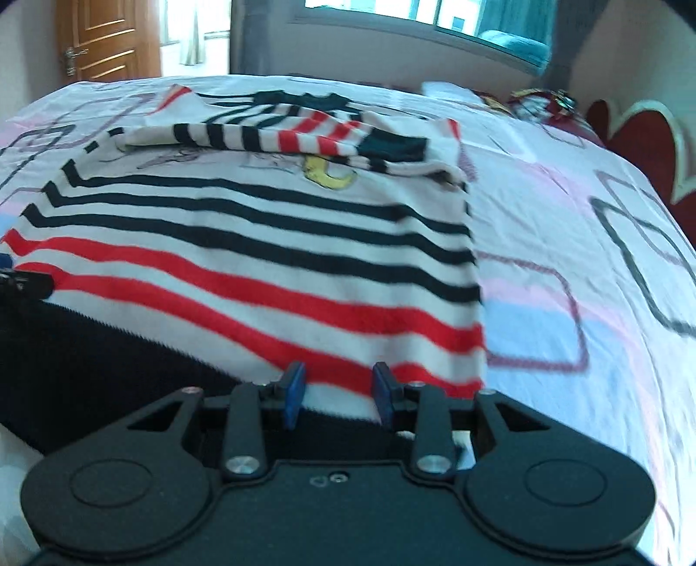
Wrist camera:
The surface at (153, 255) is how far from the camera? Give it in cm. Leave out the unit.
19.8
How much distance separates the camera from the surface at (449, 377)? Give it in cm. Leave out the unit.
17.3
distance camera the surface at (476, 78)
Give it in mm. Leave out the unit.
1555
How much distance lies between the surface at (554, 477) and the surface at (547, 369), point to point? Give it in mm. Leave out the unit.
166
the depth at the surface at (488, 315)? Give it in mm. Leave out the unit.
209
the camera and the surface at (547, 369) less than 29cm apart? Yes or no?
Yes.
